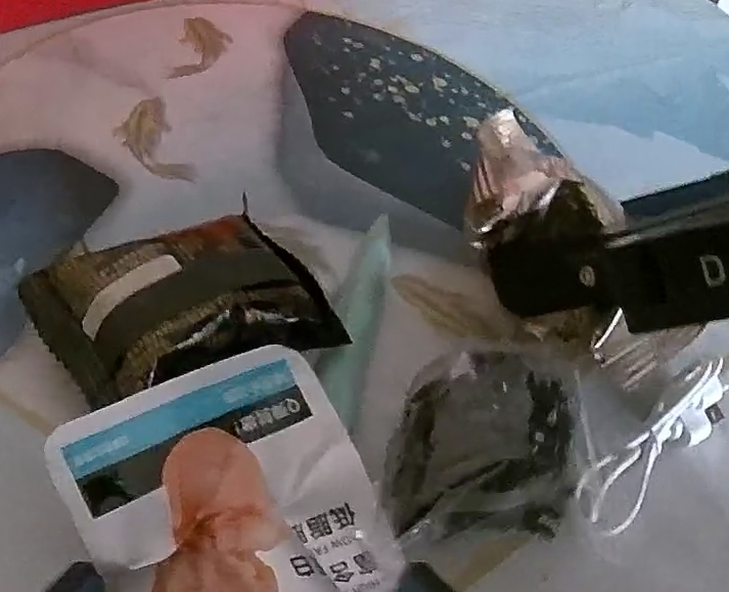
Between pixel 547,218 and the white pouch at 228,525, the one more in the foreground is the white pouch at 228,525.
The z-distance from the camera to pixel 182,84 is 0.28 meters.
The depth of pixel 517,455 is 0.17 meters.
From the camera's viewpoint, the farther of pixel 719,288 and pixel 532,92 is pixel 532,92.
